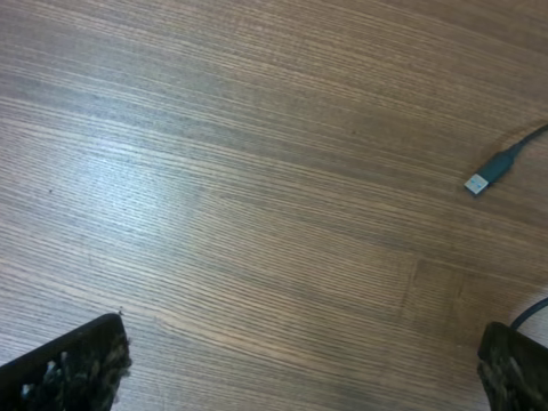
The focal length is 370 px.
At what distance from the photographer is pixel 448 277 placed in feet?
0.86

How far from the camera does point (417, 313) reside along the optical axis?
0.851 ft

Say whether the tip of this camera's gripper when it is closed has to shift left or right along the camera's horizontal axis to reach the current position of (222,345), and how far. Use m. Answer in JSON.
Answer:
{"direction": "left", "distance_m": 0.043}

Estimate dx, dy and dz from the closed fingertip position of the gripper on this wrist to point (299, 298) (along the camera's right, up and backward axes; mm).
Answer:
(11, -32, -166)

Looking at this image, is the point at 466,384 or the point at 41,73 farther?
the point at 41,73

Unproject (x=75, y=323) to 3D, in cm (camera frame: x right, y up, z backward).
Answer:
(-13.2, -7.9, -25.9)

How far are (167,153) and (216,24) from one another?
0.10m

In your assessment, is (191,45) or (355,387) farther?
(191,45)

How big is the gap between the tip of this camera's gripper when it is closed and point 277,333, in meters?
0.17

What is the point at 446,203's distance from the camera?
0.874 feet

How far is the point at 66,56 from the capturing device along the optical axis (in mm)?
276

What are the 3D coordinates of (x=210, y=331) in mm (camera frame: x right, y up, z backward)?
(-43, -87, -259)

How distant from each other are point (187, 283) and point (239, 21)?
19.5 centimetres

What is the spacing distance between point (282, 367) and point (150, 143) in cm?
18.2

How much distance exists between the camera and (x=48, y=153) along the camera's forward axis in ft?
0.89

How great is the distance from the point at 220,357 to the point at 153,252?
86mm

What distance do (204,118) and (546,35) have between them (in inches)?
11.01

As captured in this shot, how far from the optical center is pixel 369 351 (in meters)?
0.26

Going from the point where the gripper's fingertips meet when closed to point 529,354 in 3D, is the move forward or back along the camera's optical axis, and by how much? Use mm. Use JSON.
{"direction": "back", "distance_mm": 24}

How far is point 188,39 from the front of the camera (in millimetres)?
277

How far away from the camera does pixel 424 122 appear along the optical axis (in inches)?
10.71

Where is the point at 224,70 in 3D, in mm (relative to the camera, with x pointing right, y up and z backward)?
(-36, 99, -275)

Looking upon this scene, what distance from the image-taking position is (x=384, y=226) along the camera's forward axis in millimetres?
265

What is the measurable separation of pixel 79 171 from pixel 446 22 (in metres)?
0.30
